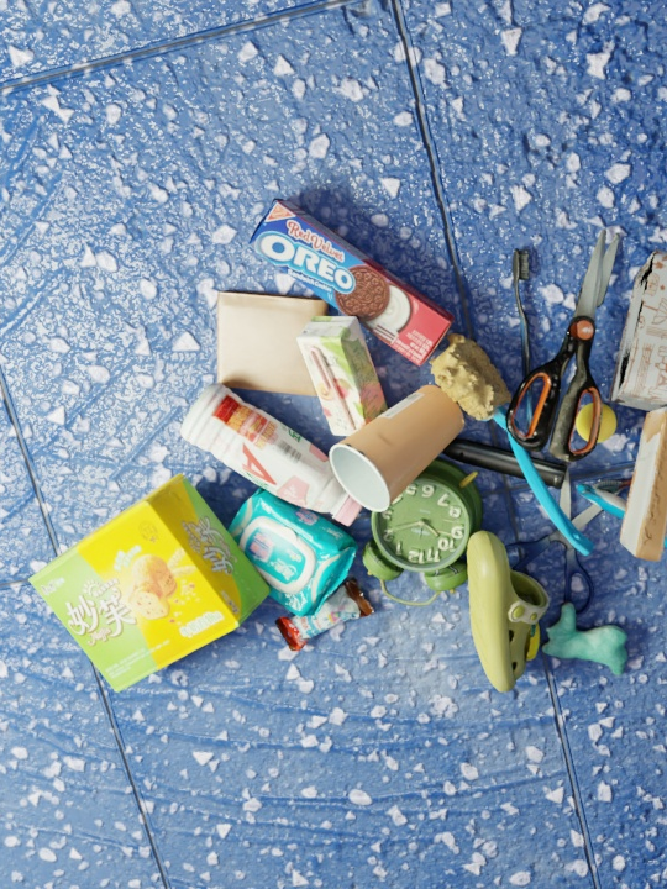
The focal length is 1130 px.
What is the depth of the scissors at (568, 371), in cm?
108.0
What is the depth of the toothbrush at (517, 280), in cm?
112.6
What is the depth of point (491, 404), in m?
1.084
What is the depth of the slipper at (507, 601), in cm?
114.5
